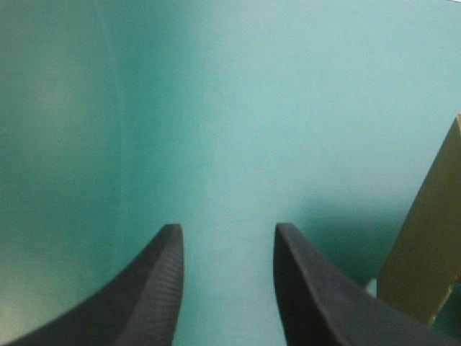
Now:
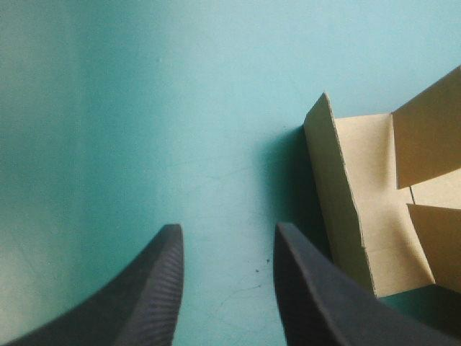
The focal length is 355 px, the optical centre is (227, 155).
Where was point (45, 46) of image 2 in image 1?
[101, 112]
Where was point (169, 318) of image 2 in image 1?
on the gripper
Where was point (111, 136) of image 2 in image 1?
[152, 195]
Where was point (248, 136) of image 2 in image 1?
[281, 200]
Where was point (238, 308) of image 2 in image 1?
out of view
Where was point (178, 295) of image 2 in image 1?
on the gripper
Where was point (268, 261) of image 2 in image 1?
hidden
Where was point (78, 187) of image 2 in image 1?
[119, 242]
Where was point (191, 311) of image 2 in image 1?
out of view
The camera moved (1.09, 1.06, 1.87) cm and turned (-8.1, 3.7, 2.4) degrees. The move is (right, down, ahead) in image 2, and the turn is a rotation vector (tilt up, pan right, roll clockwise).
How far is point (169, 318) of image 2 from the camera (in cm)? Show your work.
Same point in image 1: it moves with the camera, so can't triangulate
Estimated depth ≈ 9.8 cm
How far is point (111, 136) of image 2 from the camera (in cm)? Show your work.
Same point in image 1: (152, 195)
Lens distortion: small
Corrected for the turn = (152, 195) rotated by (8.1, -3.7, -2.4) degrees = (129, 148)
Parallax in x = 129 − 111 = 18 px
Pixels from centre = 129 − 227 = -98 px
Depth = (focal length × move right − pixels from centre × move ahead) / parallax = (355 × 1.09 − (-98) × 1.87) / 18 = (386.95 − (-183.26)) / 18 = 570.21 / 18 = 31.7 cm
